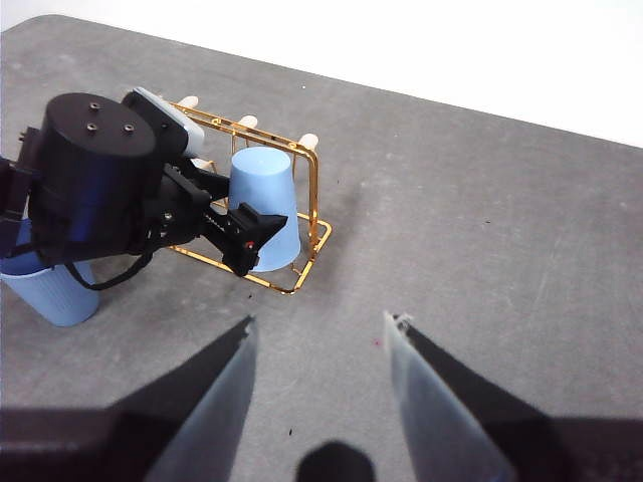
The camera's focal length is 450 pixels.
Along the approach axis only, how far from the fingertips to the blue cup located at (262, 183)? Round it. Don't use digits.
twenty-six centimetres

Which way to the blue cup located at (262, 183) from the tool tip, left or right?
left

